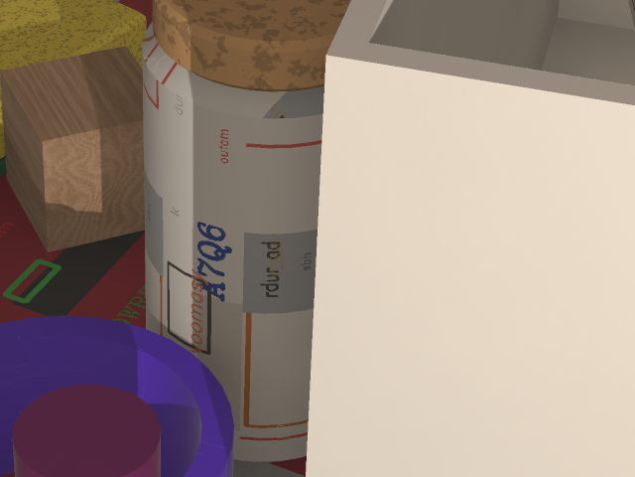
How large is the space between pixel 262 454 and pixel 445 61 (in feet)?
0.808

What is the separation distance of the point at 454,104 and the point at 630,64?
425 millimetres

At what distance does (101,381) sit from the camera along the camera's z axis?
23.14 inches

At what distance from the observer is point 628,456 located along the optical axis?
414 mm

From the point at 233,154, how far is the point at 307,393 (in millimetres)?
85

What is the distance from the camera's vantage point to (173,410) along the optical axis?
22.73 inches

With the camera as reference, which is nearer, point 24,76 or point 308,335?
point 308,335

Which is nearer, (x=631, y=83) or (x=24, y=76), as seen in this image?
(x=24, y=76)

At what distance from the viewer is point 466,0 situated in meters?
0.515

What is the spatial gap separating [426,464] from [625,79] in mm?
378

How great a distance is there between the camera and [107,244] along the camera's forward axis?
2.268ft

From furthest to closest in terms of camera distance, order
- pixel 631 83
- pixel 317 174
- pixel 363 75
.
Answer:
1. pixel 631 83
2. pixel 317 174
3. pixel 363 75

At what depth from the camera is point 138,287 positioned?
0.674 meters

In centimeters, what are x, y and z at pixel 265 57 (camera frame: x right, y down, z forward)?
(-1.3, -4.5, 52.4)

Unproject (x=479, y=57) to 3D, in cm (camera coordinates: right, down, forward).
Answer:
(4.4, -4.9, 56.7)

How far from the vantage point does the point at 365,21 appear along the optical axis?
1.267 ft

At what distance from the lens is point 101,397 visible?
43.5 cm

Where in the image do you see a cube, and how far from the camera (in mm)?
(76, 146), 667 mm
